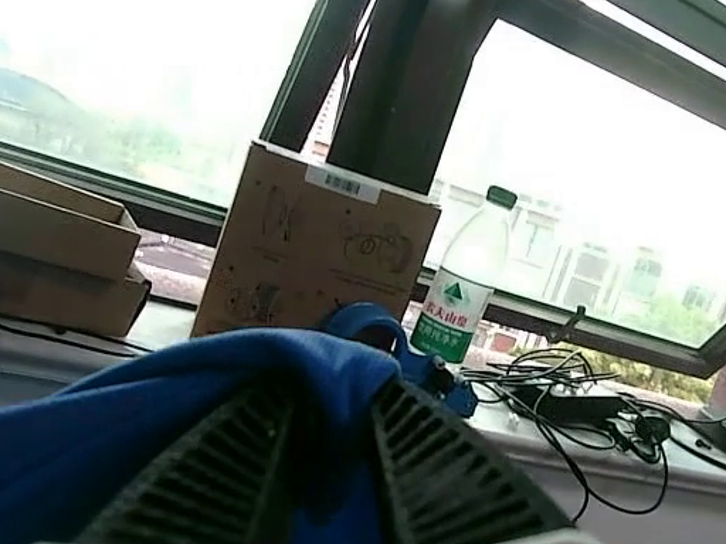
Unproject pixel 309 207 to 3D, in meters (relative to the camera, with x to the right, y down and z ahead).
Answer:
(-0.044, -0.054, 0.532)

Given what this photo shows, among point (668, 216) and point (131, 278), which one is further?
point (668, 216)

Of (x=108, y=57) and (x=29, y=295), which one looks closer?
(x=29, y=295)

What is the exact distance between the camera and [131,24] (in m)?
0.730

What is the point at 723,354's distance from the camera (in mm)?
1005

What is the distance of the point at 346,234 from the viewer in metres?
0.541

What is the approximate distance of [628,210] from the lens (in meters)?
0.904

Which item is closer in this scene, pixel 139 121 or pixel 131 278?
pixel 131 278

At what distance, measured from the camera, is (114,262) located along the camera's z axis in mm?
494

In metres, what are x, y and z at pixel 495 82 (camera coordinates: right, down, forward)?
(0.167, -0.238, 0.797)

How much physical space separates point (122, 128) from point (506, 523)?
2.483 feet

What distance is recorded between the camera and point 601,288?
938mm

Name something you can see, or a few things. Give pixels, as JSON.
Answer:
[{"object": "shirt", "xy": [133, 425]}]

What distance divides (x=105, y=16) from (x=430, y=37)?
0.370 m

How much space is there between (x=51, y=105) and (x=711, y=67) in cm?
80.0

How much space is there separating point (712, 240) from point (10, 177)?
3.030 ft

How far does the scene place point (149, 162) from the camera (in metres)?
0.768

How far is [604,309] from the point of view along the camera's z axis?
950 millimetres
